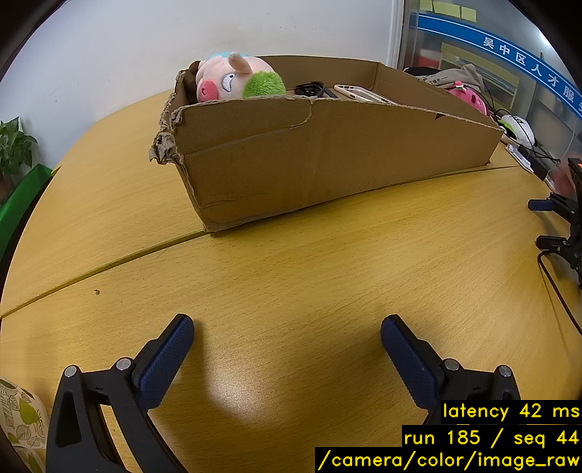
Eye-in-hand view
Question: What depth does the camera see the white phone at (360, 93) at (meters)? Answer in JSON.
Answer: {"answer_m": 0.324}

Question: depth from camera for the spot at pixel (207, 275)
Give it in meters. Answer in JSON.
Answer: {"answer_m": 0.128}

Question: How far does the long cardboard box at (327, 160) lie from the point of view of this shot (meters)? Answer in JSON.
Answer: {"answer_m": 0.122}

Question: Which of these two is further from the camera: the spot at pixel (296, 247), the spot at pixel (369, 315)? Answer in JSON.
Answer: {"answer": "spot at pixel (296, 247)"}

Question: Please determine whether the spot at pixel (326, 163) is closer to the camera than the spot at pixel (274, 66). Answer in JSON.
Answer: {"answer": true}

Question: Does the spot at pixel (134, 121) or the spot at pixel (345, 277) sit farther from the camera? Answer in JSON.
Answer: {"answer": "spot at pixel (134, 121)"}

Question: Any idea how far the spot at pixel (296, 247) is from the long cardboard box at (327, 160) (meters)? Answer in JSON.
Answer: {"answer_m": 0.057}

